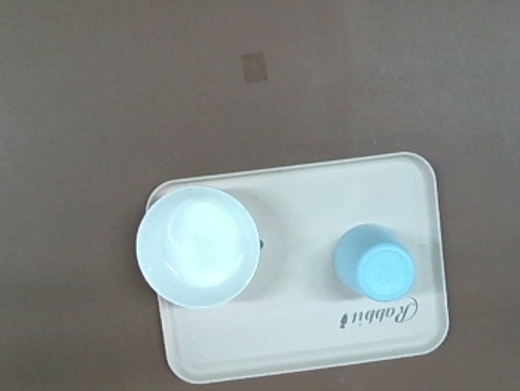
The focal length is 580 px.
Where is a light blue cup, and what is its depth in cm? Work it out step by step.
Location: (373, 263)
Edges: (346, 285), (401, 244)
Apparent size = √((401 - 346)² + (285 - 244)²) = 69 px
Actual size ≈ 6.9 cm
Distance = focal length · actual size / apparent size = 580 · 6.9 / 69 = 58.0 cm
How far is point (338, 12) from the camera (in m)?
0.595
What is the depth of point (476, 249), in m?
0.623
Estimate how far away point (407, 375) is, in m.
0.632
